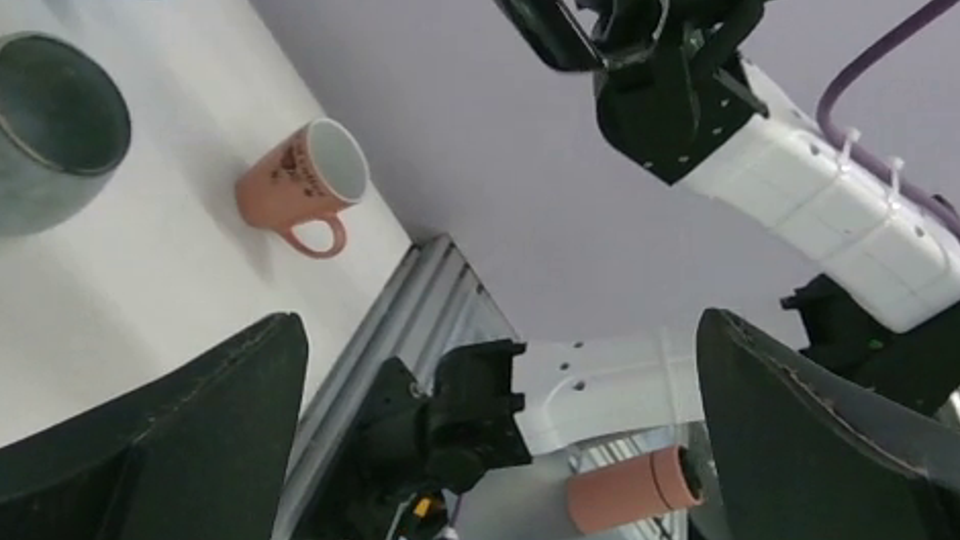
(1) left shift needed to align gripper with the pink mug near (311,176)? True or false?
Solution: true
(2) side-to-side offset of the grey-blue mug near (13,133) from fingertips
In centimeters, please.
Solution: Estimate: 22.6cm left.
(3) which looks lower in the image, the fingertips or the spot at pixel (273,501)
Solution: In the image, the spot at pixel (273,501) appears lower than the fingertips.
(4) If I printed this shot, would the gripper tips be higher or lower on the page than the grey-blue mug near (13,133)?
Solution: In the shot, the gripper tips appear lower than the grey-blue mug near (13,133).
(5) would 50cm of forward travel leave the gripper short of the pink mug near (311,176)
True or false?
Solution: false
